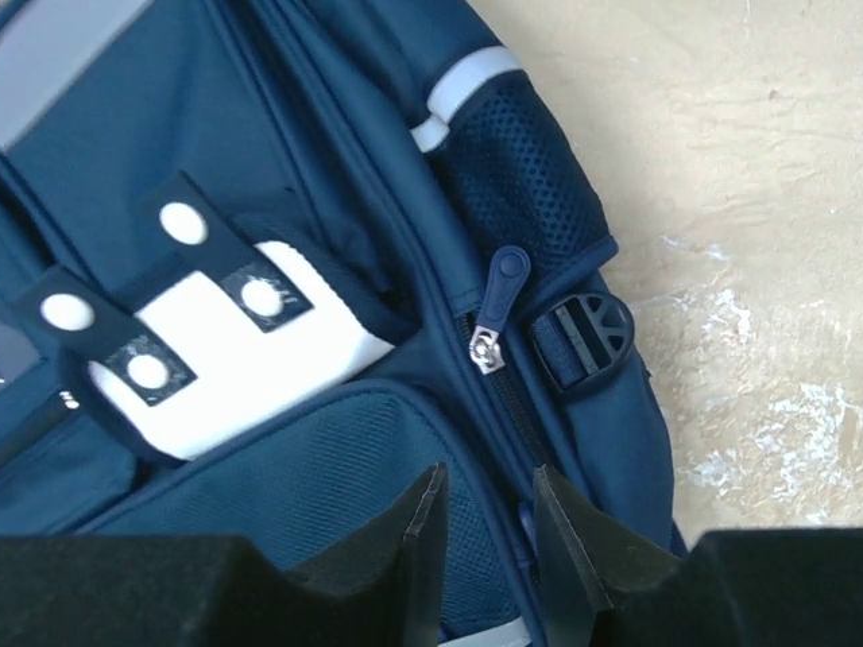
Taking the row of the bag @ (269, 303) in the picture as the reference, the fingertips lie below it.
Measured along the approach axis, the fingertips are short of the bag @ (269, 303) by 0.07 meters.
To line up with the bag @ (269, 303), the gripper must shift left.
